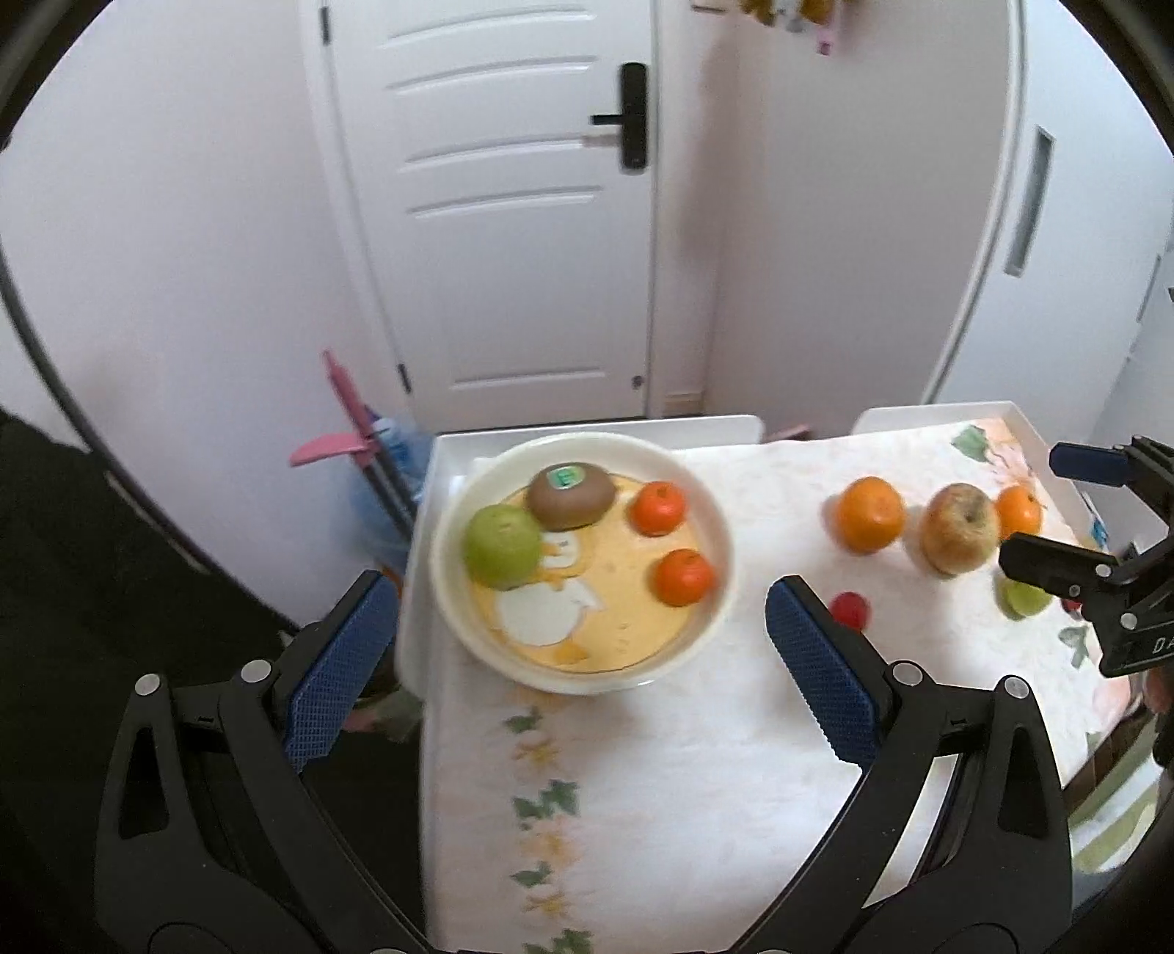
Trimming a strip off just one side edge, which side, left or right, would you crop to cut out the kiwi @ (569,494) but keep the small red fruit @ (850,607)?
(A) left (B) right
(A) left
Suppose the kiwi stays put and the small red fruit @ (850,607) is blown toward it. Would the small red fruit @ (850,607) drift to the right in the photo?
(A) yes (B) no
(B) no
